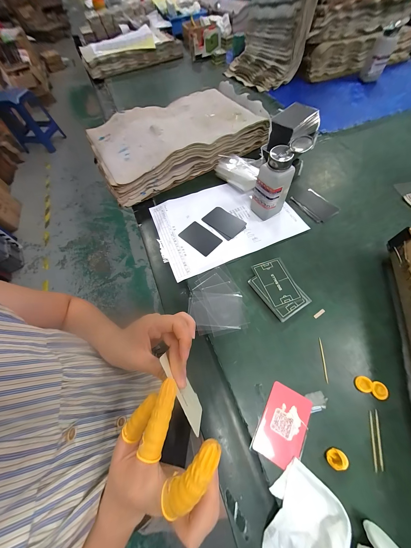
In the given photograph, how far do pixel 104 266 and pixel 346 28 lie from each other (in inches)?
62.98

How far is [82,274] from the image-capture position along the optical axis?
1.263 metres

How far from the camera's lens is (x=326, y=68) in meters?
0.698

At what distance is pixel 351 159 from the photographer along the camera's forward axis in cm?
48.8

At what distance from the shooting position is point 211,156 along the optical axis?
0.460m

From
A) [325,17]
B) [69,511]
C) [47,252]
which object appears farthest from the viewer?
[47,252]

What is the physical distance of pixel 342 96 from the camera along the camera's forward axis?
25.30 inches

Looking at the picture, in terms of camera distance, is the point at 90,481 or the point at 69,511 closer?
the point at 69,511

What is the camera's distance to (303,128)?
0.377m

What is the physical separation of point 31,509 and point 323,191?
2.079 ft

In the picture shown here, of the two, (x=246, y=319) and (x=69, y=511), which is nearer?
(x=69, y=511)

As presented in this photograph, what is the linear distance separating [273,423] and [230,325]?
0.139m

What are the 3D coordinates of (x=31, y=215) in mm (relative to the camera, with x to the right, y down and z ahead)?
(-1461, -489, 1564)

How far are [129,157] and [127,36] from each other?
1176 mm

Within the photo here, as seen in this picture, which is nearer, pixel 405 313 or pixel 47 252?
pixel 405 313

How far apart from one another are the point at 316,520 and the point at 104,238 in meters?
1.588

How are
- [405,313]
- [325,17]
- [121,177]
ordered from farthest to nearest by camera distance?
[325,17] > [121,177] > [405,313]

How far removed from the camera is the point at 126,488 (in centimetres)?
15.8

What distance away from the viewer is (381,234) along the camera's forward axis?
37.0 centimetres

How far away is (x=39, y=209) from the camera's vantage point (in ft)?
5.306

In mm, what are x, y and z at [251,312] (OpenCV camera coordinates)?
(78, 65, 317)

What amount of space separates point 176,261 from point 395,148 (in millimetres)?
663

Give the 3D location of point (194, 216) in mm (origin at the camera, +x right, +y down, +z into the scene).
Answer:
(-25, -129, 423)
